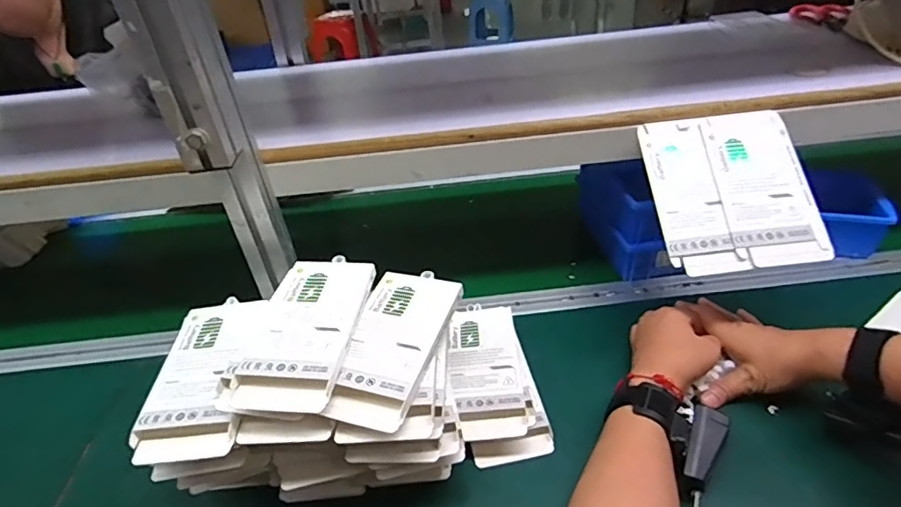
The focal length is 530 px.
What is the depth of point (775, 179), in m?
0.52
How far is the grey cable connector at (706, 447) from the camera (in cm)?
45.9
